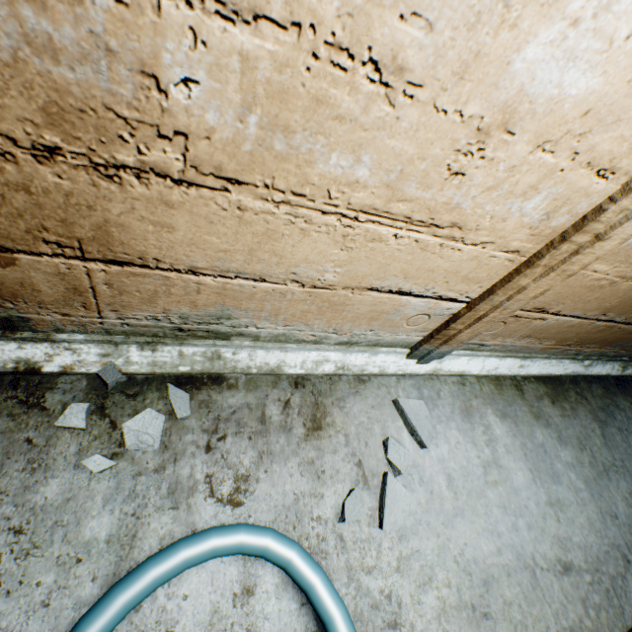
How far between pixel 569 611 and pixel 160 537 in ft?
6.17

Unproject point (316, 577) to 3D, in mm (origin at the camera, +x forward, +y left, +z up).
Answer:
(1089, -2, -900)

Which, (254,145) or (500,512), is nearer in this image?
(254,145)

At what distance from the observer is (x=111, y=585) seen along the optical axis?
1.00m

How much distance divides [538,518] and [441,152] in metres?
1.96

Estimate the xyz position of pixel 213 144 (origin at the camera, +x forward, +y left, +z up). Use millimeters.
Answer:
(669, 216, 363)

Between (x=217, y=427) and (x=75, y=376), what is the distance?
0.60 m

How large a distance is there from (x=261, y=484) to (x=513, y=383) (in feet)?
6.06

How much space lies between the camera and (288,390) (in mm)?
1563

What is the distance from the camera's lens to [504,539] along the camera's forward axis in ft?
5.12

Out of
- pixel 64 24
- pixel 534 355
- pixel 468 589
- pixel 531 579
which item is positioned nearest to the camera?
pixel 64 24

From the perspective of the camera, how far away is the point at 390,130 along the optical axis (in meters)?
0.70

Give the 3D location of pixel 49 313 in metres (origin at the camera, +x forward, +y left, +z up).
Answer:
(1.06, 0.90, 0.01)

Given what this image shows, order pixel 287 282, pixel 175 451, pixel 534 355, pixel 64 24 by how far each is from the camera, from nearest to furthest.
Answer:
pixel 64 24
pixel 287 282
pixel 175 451
pixel 534 355

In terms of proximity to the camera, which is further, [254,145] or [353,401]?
[353,401]

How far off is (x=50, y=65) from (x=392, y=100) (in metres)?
0.61

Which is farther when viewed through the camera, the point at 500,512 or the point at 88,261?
the point at 500,512

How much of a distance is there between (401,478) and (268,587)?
734 millimetres

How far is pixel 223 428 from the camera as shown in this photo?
1.36 meters

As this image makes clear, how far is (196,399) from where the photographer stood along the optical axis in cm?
138

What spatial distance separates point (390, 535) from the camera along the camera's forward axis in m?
1.38

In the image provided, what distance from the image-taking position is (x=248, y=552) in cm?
110

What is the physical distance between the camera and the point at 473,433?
184 centimetres
